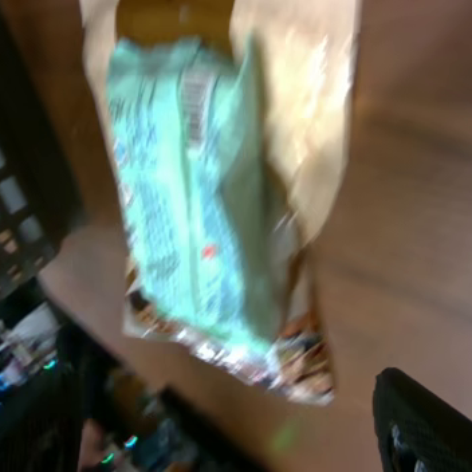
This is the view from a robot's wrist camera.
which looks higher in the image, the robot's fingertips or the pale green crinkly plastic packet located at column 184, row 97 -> the pale green crinkly plastic packet located at column 184, row 97
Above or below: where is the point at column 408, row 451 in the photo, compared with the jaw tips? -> below
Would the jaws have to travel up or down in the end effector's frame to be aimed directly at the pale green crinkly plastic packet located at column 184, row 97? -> up
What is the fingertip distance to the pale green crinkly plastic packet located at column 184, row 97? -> 9.9 centimeters
